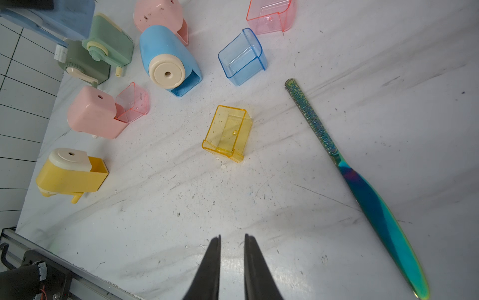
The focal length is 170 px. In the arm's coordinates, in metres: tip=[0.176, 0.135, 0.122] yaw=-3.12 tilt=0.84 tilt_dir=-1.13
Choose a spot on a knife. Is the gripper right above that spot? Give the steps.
Knife: at (363, 182)
Spot straight below the gripper: (274, 224)
Offset right in the picture ~ 0.091 m
Offset up in the picture ~ 0.041 m
Picture right, in the arm's axes = (cos(yaw), sin(yaw)) = (cos(-3.12), sin(-3.12)) = (-1.000, -0.022)
Picture up, in the arm's axes = (-sin(yaw), cos(yaw)) = (0.022, -1.000)
Move = offset right * picture right + offset up * picture up = 0.091 * (-1.000, -0.022) + 0.041 * (0.022, -1.000) = (-0.090, -0.043) m
New position = tip + move = (0.176, 0.135) + (-0.090, -0.043) = (0.086, 0.092) m
Length of the move = sqrt((-0.090)**2 + (-0.043)**2) = 0.100 m
Lined up (within 0.02 m)? 0.100 >= 0.02, so no
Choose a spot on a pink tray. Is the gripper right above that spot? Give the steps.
Pink tray: at (271, 15)
Spot straight below the gripper: (274, 224)
Offset right in the picture ~ 0.017 m
Offset up in the picture ~ 0.271 m
Picture right, in the arm's axes = (cos(yaw), sin(yaw)) = (cos(-3.12), sin(-3.12)) = (-1.000, -0.022)
Picture up, in the arm's axes = (-sin(yaw), cos(yaw)) = (0.022, -1.000)
Move = offset right * picture right + offset up * picture up = 0.017 * (-1.000, -0.022) + 0.271 * (0.022, -1.000) = (-0.011, -0.271) m
New position = tip + move = (0.176, 0.135) + (-0.011, -0.271) = (0.165, -0.136) m
Length of the move = sqrt((-0.011)**2 + (-0.271)**2) = 0.271 m
Lined up (within 0.02 m)? 0.271 >= 0.02, so no
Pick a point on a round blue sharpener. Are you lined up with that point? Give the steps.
Round blue sharpener: at (160, 44)
Spot straight below the gripper: (274, 224)
Offset right in the picture ~ -0.118 m
Offset up in the picture ~ 0.210 m
Picture right, in the arm's axes = (cos(yaw), sin(yaw)) = (cos(-3.12), sin(-3.12)) = (-1.000, -0.022)
Picture up, in the arm's axes = (-sin(yaw), cos(yaw)) = (0.022, -1.000)
Move = offset right * picture right + offset up * picture up = -0.118 * (-1.000, -0.022) + 0.210 * (0.022, -1.000) = (0.123, -0.207) m
New position = tip + move = (0.176, 0.135) + (0.123, -0.207) = (0.299, -0.072) m
Length of the move = sqrt(0.123**2 + (-0.207)**2) = 0.241 m
Lined up (within 0.02 m)? 0.241 >= 0.02, so no
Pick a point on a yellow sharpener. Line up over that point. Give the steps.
Yellow sharpener: at (70, 176)
Spot straight below the gripper: (274, 224)
Offset right in the picture ~ -0.328 m
Offset up in the picture ~ 0.061 m
Picture right, in the arm's axes = (cos(yaw), sin(yaw)) = (cos(-3.12), sin(-3.12)) = (-1.000, -0.022)
Picture up, in the arm's axes = (-sin(yaw), cos(yaw)) = (0.022, -1.000)
Move = offset right * picture right + offset up * picture up = -0.328 * (-1.000, -0.022) + 0.061 * (0.022, -1.000) = (0.329, -0.054) m
New position = tip + move = (0.176, 0.135) + (0.329, -0.054) = (0.505, 0.081) m
Length of the move = sqrt(0.329**2 + (-0.054)**2) = 0.333 m
Already lined up (within 0.02 m)? 0.333 >= 0.02, so no
